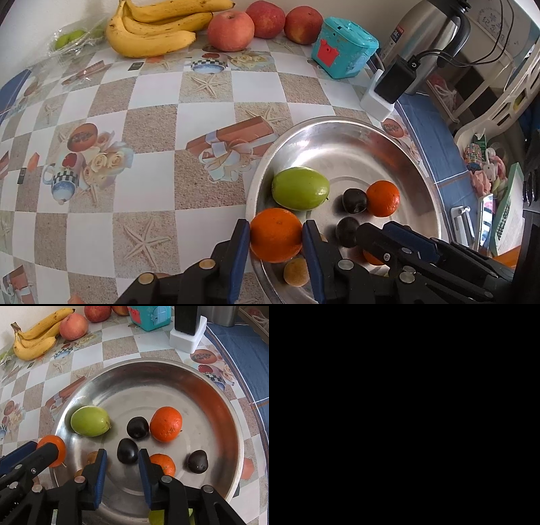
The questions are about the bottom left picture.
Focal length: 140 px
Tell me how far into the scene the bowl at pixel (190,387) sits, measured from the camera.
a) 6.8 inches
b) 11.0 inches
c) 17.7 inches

a)

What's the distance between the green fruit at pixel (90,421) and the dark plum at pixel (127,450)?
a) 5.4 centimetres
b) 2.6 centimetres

a)

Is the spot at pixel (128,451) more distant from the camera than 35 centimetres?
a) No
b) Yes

a)

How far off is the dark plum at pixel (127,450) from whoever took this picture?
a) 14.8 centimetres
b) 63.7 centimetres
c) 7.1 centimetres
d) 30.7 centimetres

a)

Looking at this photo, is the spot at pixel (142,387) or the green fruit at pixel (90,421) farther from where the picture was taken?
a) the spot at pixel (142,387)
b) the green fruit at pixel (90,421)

a)

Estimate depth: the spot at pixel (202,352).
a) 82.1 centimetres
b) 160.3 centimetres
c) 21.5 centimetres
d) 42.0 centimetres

c)

